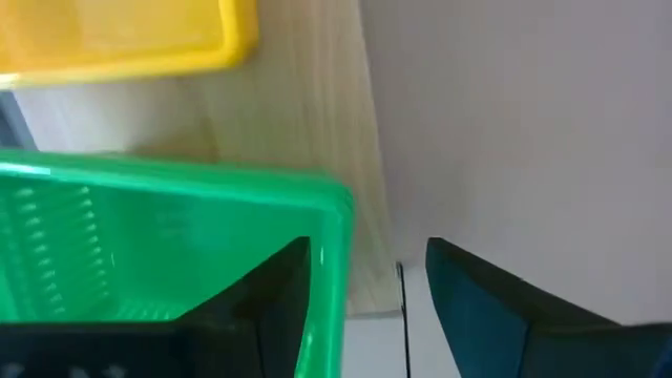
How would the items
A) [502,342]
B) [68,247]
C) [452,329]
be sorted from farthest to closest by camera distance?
1. [68,247]
2. [452,329]
3. [502,342]

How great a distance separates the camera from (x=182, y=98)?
0.214 meters

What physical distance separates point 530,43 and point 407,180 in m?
0.113

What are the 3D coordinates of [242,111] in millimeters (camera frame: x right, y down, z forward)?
(-59, -49, 207)

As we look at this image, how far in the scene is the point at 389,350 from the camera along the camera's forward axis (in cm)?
23.1

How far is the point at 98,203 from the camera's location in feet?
0.740

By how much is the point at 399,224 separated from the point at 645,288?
173 millimetres

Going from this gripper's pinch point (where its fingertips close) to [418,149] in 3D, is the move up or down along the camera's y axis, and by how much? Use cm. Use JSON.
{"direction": "up", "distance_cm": 4.9}

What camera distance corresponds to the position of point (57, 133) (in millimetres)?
231

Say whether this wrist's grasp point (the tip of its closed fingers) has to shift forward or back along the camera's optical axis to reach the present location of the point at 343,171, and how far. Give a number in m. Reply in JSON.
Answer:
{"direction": "forward", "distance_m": 0.093}

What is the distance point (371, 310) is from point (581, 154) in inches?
6.67

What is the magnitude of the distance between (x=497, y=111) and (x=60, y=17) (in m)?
0.279

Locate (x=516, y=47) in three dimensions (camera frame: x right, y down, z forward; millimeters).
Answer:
(110, -90, 208)

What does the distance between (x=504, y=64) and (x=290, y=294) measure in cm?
20.5

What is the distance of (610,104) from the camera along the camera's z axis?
20.7 cm

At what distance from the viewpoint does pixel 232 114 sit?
20.9 centimetres

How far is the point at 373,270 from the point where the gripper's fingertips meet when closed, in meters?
0.112

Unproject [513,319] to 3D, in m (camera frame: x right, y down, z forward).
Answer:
(0.032, 0.023, 0.062)

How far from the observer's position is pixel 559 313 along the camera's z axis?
6.0 cm

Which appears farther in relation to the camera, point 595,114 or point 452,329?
point 595,114

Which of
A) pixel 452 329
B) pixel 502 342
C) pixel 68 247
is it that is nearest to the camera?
pixel 502 342

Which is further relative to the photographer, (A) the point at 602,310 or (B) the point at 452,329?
(A) the point at 602,310

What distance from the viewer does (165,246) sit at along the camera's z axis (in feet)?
0.768

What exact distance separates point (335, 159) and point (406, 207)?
7.4 centimetres

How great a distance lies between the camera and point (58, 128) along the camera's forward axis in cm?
23.0

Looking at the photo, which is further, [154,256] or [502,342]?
[154,256]

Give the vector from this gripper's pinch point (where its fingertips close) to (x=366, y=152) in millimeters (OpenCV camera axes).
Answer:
(6, -42, 89)
